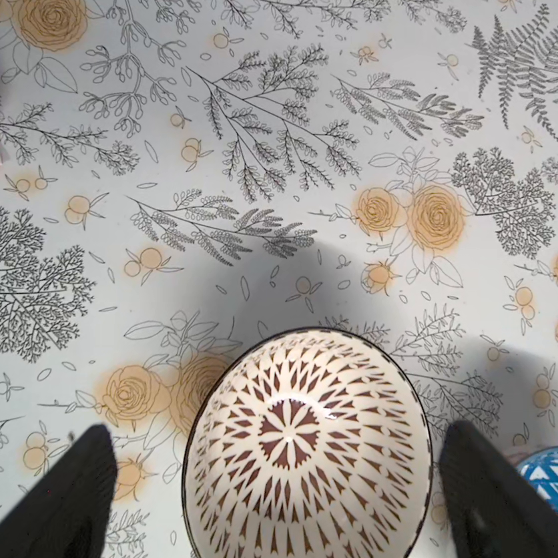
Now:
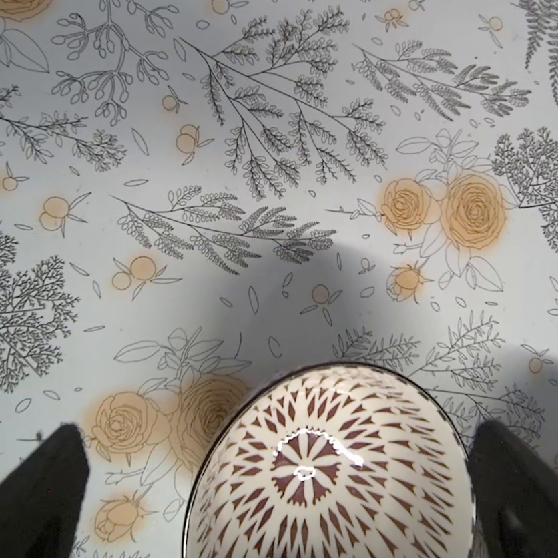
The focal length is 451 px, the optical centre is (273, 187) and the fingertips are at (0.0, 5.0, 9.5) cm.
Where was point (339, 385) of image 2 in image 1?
[318, 358]
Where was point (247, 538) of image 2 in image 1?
[237, 493]
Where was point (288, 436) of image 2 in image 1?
[273, 405]
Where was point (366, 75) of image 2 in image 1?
[343, 100]
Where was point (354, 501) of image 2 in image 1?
[330, 465]
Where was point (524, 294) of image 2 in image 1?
[482, 290]
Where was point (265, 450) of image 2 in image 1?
[254, 416]
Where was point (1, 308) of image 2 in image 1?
[29, 289]
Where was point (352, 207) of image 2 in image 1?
[330, 211]
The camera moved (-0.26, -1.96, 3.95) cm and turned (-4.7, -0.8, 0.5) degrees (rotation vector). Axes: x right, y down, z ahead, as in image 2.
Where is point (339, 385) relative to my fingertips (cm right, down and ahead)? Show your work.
Same point in image 1: (318, 358)
Lens distortion: small
With the camera's turn undone = (318, 358) rotated by (4.7, 0.8, -0.5) degrees = (324, 317)
Parallax in y = 317 - 385 = -68 px
Pixels from centre = 317 - 187 = 130 px
Depth = (focal length × move down - pixels from centre × move ahead) / parallax = (451 × (-1.96) - 130 × 3.95) / (-68) = (-883.96 - 513.5) / (-68) = -1397.46 / (-68) = 20.6 cm
Right of the camera ≈ 3.0 cm
Down from the camera ≈ 8.5 cm
Offset = (right, down, depth) - fingertips = (3.0, 8.5, 20.6) - (0.0, 5.0, 9.5) = (3.0, 3.5, 11.1) cm
Would the fingertips close on that exact spot? no
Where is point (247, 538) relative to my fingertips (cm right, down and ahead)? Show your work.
Same point in image 1: (237, 493)
Lens distortion: small
With the camera's turn undone = (237, 493) rotated by (4.7, 0.8, -0.5) degrees = (247, 442)
Parallax in y = 442 - 538 = -96 px
Pixels from centre = 442 - 187 = 255 px
Depth = (focal length × move down - pixels from centre × move ahead) / parallax = (451 × (-1.96) - 255 × 3.95) / (-96) = (-883.96 - 1007.25) / (-96) = -1891.21 / (-96) = 19.7 cm
Right of the camera ≈ -1.1 cm
Down from the camera ≈ 14.4 cm
Offset = (right, down, depth) - fingertips = (-1.1, 14.4, 19.7) - (0.0, 5.0, 9.5) = (-1.1, 9.4, 10.2) cm
Would the fingertips close on that exact spot? no
